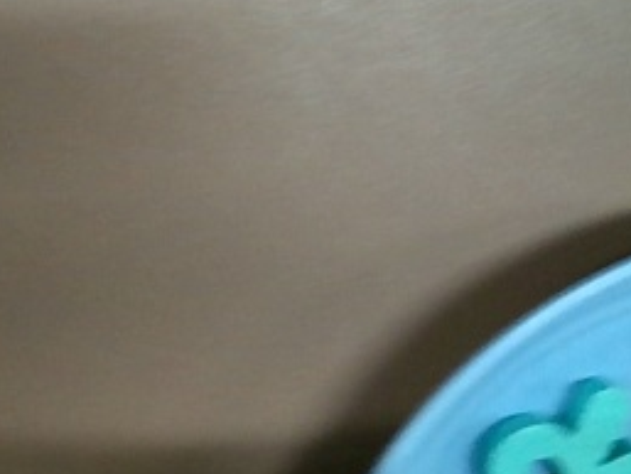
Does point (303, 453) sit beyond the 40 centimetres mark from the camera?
No
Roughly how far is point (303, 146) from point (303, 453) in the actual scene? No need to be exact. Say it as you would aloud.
Seven centimetres
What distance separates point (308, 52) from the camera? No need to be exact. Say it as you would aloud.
Twenty centimetres
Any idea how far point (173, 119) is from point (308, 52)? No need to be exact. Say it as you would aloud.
Three centimetres
